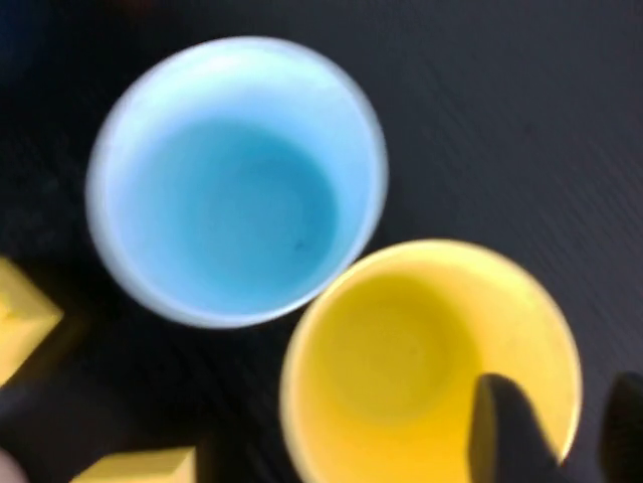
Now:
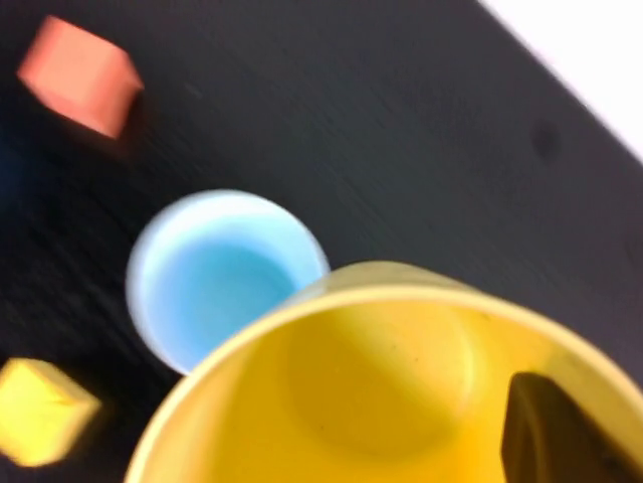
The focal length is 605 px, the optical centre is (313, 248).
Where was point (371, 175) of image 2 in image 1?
[432, 58]
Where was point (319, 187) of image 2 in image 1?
[364, 68]
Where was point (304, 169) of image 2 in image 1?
[347, 43]
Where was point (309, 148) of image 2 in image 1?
[356, 15]
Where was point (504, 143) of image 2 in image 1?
[612, 31]
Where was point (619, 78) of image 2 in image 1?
out of view
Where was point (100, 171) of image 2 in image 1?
[88, 22]
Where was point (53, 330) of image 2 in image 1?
[18, 217]
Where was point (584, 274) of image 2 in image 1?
out of view
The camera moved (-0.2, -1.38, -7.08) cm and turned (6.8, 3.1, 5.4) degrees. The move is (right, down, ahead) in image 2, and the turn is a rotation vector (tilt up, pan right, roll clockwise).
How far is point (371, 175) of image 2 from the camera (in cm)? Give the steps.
In image 1: (432, 58)
Lens distortion: small
With the camera's turn undone = (432, 58) rotated by (-6.8, -3.1, -5.4) degrees = (381, 127)
Parallax in y = 127 - 175 = -48 px
Pixels from centre = 127 - 248 = -121 px
Depth = (focal length * move down - pixels from centre * move ahead) / parallax = (605 * (-1.38) - (-121) * (-7.08)) / (-48) = (-834.9 - 856.68) / (-48) = -1691.58 / (-48) = 35.2 cm
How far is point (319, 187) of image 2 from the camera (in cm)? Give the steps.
In image 1: (364, 68)
Lens distortion: small
With the camera's turn undone = (364, 68) rotated by (-6.8, -3.1, -5.4) degrees = (317, 142)
Parallax in y = 142 - 187 = -45 px
Pixels from centre = 142 - 248 = -106 px
Depth = (focal length * move down - pixels from centre * move ahead) / parallax = (605 * (-1.38) - (-106) * (-7.08)) / (-45) = (-834.9 - 750.48) / (-45) = -1585.38 / (-45) = 35.2 cm
